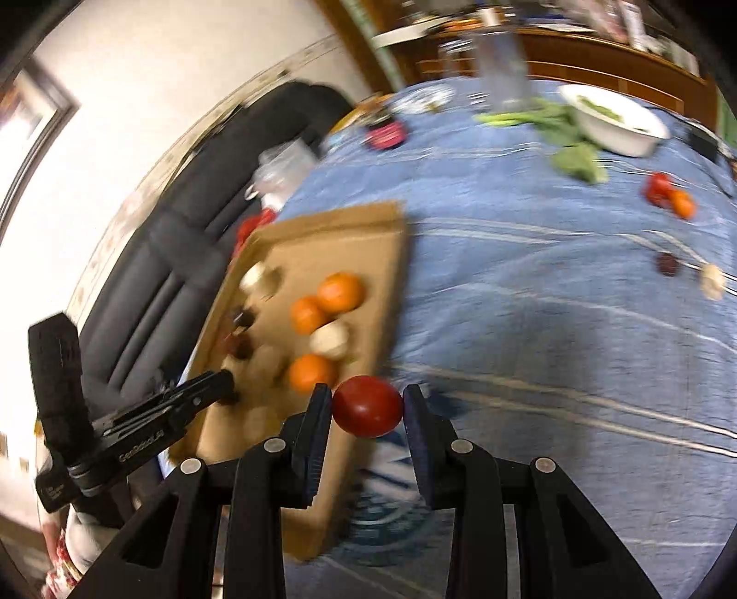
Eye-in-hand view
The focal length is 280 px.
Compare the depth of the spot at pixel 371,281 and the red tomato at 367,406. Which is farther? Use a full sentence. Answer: Depth comparison of the spot at pixel 371,281 and the red tomato at 367,406: the farther is the spot at pixel 371,281.
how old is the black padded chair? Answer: i can't tell the chair's age from a photo.
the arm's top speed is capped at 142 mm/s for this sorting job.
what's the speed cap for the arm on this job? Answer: it's capped at 142 mm/s.
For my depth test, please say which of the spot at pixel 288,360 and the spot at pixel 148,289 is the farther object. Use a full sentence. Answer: Between the spot at pixel 148,289 and the spot at pixel 288,360, the one that lies farther from the camera is the spot at pixel 148,289.
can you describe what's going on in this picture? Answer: a black gripper is working over a table with a blue cloth that has pale lines on it. there's a tan open container with small round items in it on the left, and more odds and ends sit toward the back and right. a black padded chair is beside the table.
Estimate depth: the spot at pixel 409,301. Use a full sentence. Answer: Relative to the camera, the spot at pixel 409,301 sits at a depth of 9.2 in.
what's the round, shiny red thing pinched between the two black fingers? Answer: looks like a small tomato
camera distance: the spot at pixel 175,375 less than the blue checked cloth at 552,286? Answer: No.
